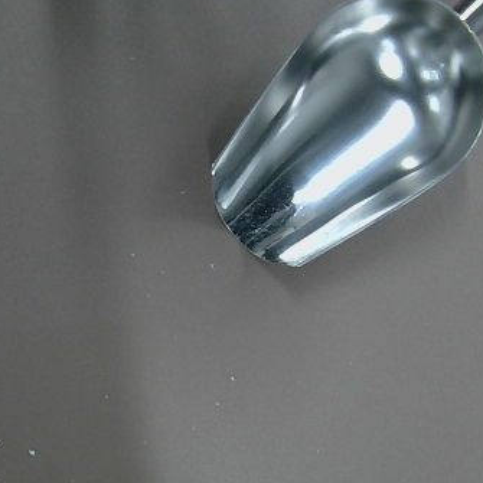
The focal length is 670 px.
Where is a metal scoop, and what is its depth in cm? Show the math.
Location: (375, 108)
Edge pixels: (312, 32), (460, 159)
Apparent size = √((460 − 312)² + (159 − 32)²) = 195 px
True size ≈ 9.7 cm
Depth = focal length × true size ÷ apparent size = 670 × 9.7 ÷ 195 = 33.3 cm
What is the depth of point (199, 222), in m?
0.366
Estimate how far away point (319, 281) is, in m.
0.366
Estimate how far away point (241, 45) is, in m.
0.363
